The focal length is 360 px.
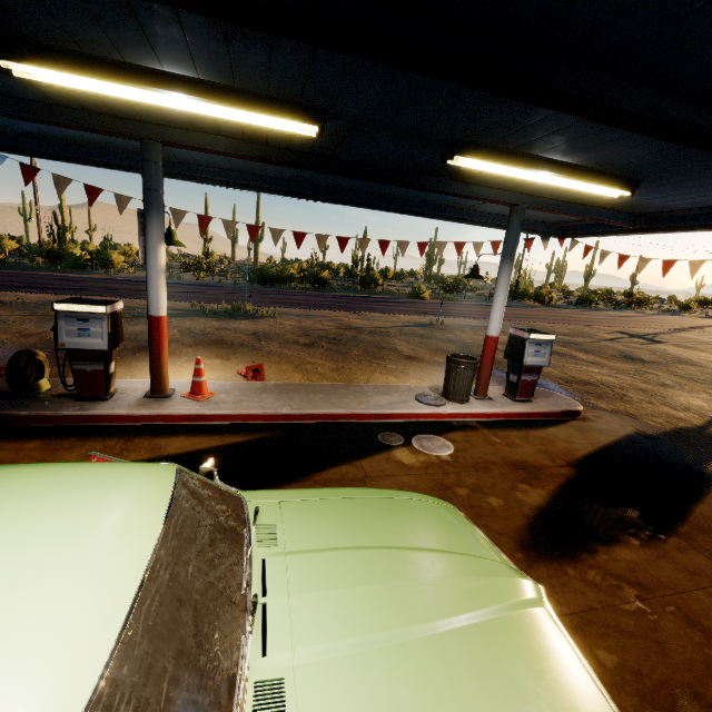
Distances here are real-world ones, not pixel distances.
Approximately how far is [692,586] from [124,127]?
8.59 meters

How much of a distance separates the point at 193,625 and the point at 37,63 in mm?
4842

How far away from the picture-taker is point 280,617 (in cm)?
172

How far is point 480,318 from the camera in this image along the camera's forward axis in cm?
1920

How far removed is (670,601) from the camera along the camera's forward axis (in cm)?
330

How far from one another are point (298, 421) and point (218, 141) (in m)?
4.46

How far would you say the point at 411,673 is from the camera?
1569 millimetres

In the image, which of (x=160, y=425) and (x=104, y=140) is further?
(x=104, y=140)

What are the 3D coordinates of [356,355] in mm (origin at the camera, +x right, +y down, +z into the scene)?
(16, -16, 10531)

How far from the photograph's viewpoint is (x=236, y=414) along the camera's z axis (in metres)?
5.77

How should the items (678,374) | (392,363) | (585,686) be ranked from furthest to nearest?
(678,374)
(392,363)
(585,686)

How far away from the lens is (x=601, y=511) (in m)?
4.54

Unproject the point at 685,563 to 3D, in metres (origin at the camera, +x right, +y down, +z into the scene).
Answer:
(3.51, 2.21, 3.79)

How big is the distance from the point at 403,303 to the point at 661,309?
3558 centimetres

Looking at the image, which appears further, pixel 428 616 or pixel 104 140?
pixel 104 140

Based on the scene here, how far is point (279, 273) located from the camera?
2684 centimetres

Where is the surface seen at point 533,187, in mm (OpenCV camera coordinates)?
(3067, -2913, 6152)

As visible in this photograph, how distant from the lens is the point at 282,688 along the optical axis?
58.0 inches

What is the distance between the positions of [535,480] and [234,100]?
601 cm

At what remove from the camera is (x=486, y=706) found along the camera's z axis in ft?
4.90

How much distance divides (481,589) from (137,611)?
1756 mm

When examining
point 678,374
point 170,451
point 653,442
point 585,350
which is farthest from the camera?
point 585,350

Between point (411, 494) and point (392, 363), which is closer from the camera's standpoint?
point (411, 494)
